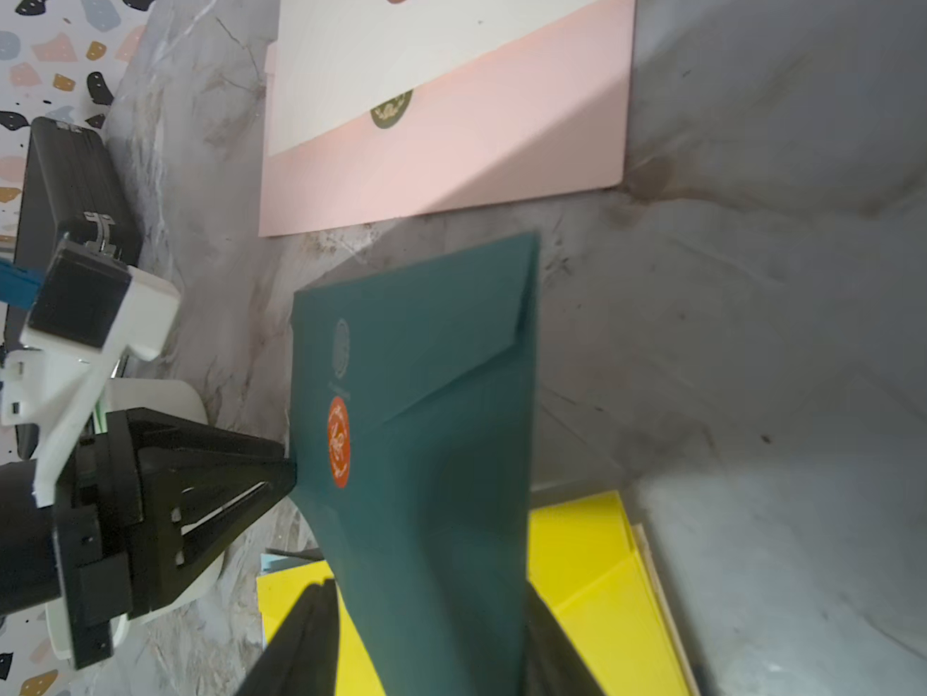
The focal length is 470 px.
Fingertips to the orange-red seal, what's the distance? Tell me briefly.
Looks like 3.2 inches.
